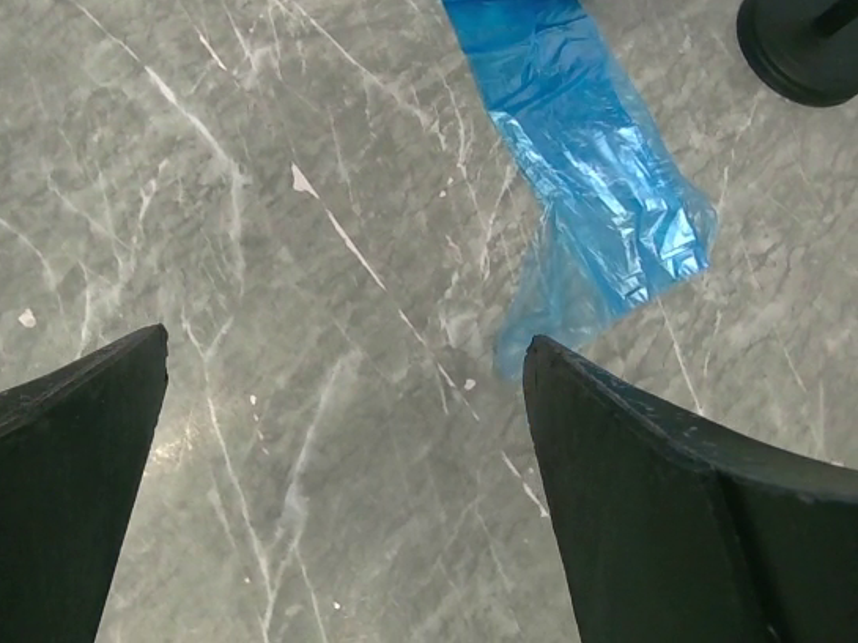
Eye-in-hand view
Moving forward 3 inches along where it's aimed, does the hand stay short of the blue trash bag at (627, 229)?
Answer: yes
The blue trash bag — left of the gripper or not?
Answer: no
